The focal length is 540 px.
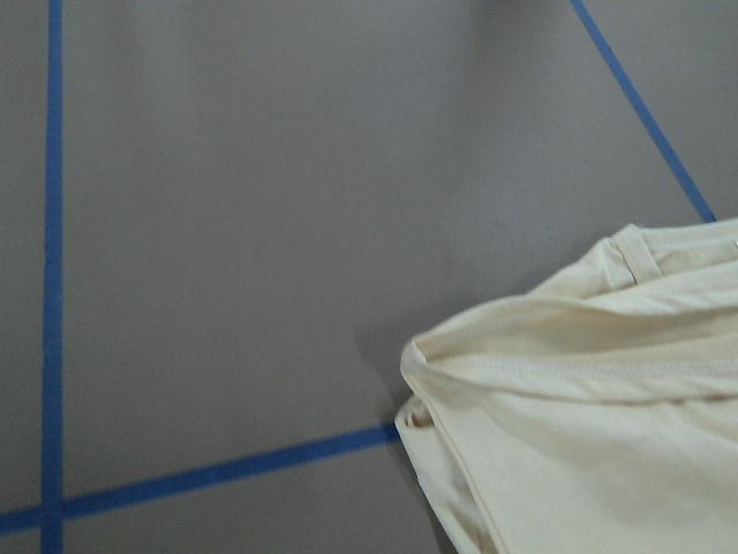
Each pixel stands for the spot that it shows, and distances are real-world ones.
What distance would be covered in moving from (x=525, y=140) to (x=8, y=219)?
0.33 m

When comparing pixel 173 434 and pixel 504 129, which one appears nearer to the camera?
pixel 173 434

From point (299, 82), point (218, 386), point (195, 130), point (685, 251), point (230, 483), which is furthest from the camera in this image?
point (299, 82)

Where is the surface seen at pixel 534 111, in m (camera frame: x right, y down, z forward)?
(0.115, -0.118, 0.375)

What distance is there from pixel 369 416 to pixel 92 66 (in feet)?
1.01

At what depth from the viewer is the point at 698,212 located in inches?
13.58

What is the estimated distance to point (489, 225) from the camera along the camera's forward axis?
33.3 centimetres

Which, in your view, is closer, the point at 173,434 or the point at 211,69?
the point at 173,434

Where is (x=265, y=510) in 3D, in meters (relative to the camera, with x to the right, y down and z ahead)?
(-0.050, 0.111, 0.258)

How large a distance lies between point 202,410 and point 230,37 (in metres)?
0.27

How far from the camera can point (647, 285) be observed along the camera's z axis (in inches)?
12.36

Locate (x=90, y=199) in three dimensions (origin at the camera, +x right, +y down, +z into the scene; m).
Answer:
(-0.171, -0.050, 0.329)

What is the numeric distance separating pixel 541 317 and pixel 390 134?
0.16 metres

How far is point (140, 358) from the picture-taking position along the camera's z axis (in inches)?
11.30

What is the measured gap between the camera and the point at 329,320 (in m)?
0.30

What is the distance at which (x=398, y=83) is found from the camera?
1.250 ft

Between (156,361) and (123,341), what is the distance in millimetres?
22

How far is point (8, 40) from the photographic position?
1.255ft

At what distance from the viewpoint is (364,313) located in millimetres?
304

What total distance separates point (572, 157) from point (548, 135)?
0.02 m

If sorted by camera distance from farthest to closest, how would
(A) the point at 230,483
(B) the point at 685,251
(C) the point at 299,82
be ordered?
(C) the point at 299,82 > (B) the point at 685,251 > (A) the point at 230,483

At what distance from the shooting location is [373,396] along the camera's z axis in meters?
0.28
